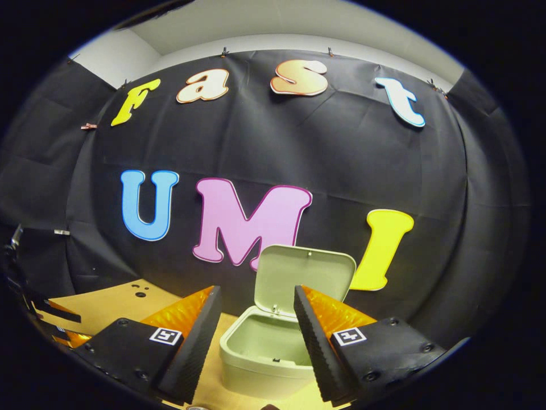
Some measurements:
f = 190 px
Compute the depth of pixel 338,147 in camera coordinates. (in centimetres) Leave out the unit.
46.4
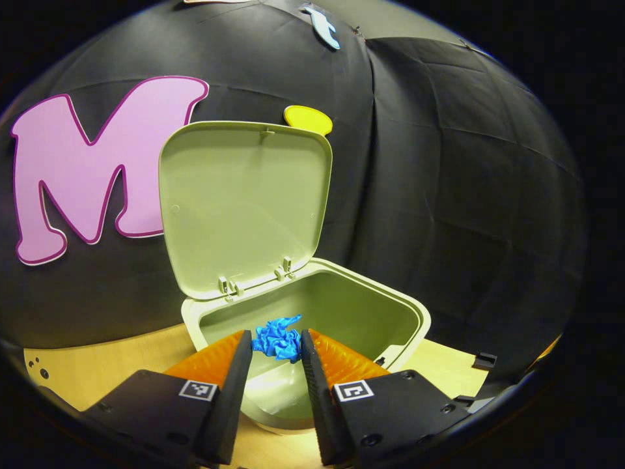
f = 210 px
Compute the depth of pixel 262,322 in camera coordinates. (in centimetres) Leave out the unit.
26.7
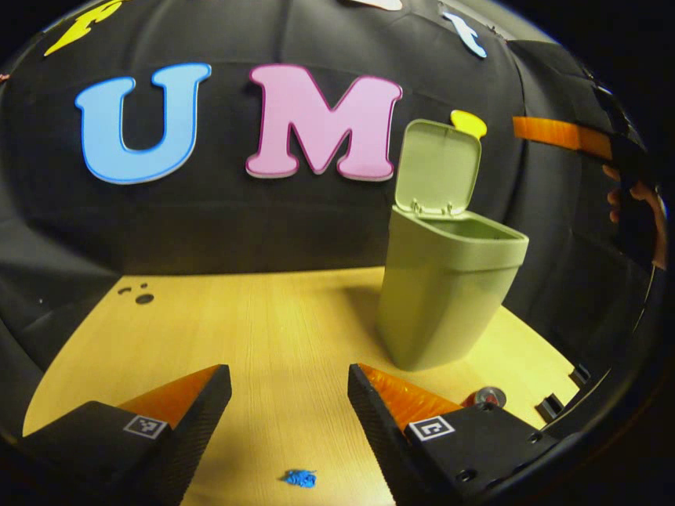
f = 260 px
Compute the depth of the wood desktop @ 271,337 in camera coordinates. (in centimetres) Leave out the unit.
44.0
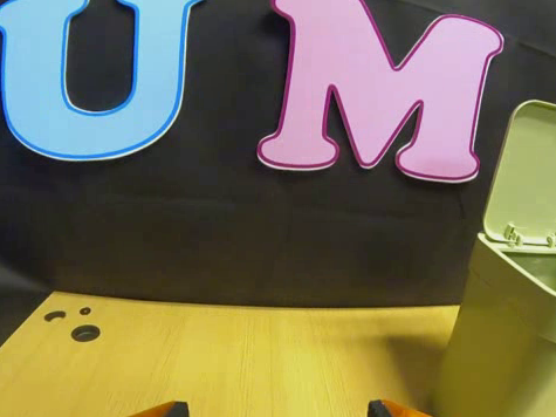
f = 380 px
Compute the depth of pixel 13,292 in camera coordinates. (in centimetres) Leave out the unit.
59.2
